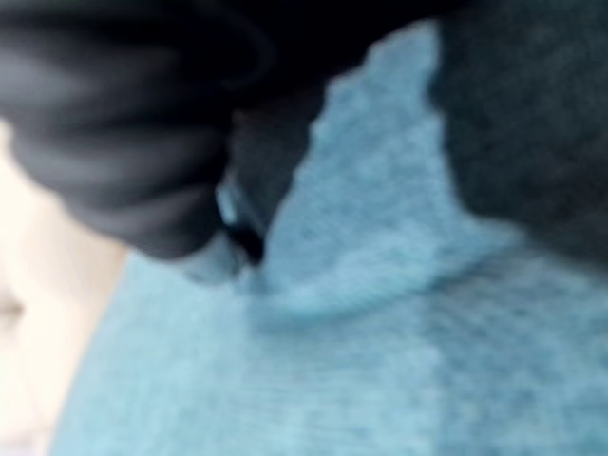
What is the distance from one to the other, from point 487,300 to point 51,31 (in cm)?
10.9

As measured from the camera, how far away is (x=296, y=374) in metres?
0.099

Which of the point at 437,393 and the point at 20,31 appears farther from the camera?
the point at 437,393

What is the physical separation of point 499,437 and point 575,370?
2.0cm

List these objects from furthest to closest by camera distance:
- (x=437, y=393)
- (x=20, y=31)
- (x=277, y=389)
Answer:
(x=277, y=389), (x=437, y=393), (x=20, y=31)

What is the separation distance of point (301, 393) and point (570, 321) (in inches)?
2.83

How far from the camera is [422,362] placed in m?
0.079

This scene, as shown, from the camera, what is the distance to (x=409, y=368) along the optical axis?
8.0 centimetres

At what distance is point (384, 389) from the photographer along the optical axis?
0.270ft

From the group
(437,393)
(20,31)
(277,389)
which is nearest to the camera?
(20,31)

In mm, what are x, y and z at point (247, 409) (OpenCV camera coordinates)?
(-15, 58, 104)

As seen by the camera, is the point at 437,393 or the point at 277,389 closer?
the point at 437,393

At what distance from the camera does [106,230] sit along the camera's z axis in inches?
2.98

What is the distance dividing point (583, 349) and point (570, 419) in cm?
1.4

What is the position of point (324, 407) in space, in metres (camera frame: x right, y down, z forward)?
(0.010, 0.049, 0.090)

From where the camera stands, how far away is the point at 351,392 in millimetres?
88

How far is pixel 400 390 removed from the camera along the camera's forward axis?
3.13 inches

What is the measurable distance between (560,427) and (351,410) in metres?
0.046

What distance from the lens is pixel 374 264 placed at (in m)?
0.093

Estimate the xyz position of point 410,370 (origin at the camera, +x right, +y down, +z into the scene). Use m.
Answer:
(0.032, 0.034, 0.080)

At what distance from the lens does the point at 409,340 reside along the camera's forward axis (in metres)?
0.083
